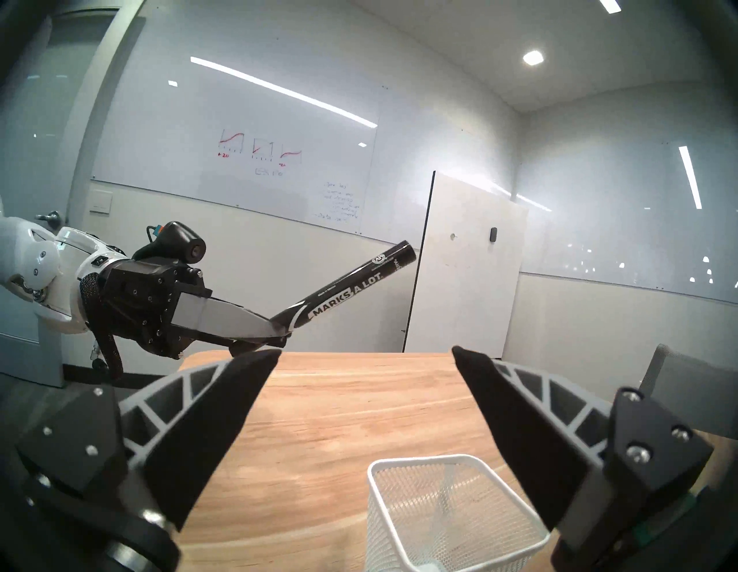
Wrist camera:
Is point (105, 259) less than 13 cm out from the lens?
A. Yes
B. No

B

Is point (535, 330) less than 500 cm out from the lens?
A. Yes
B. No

A

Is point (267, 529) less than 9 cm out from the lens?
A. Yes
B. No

B

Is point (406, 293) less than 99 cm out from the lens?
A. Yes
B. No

B

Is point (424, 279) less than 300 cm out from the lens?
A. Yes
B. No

A

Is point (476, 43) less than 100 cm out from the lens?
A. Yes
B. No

B

